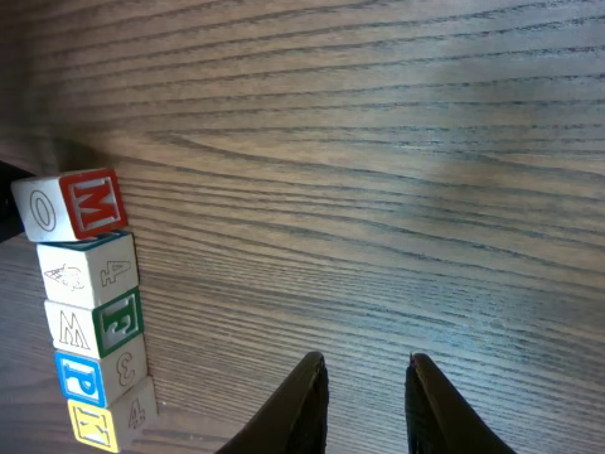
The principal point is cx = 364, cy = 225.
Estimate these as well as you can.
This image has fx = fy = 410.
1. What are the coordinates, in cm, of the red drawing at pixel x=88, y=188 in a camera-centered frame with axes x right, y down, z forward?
[-13.0, -1.7, 19.1]
